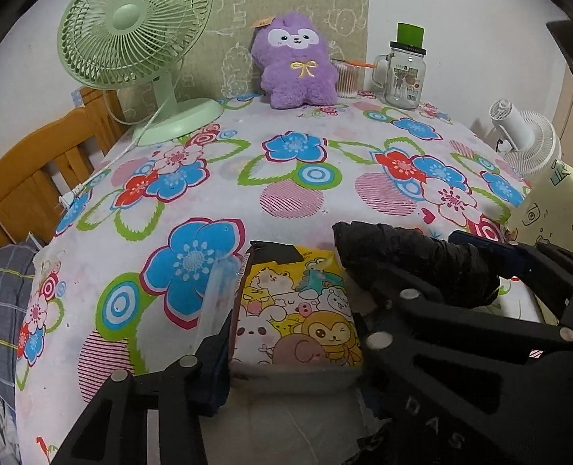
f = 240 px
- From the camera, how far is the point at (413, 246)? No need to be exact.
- 5 inches.
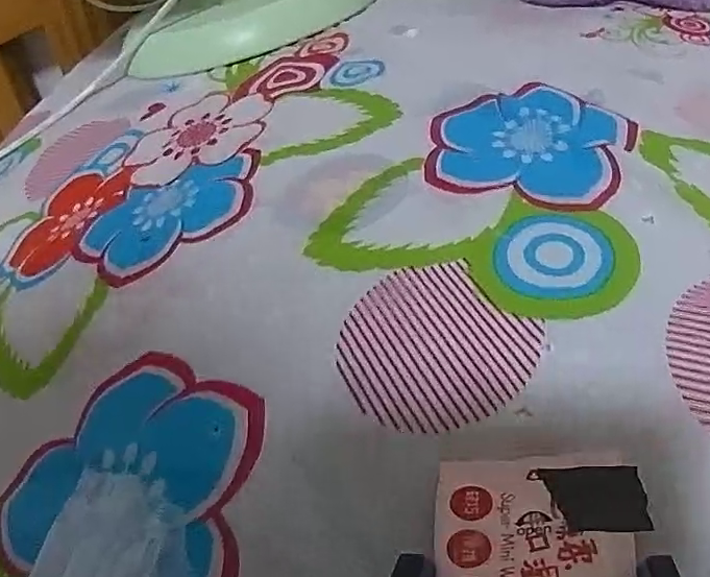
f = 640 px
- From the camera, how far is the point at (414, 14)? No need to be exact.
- 13 inches.
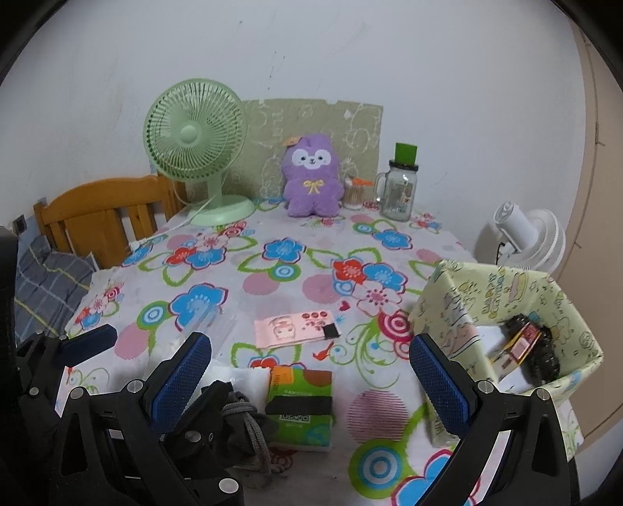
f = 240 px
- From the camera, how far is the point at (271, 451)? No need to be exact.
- 6 inches.
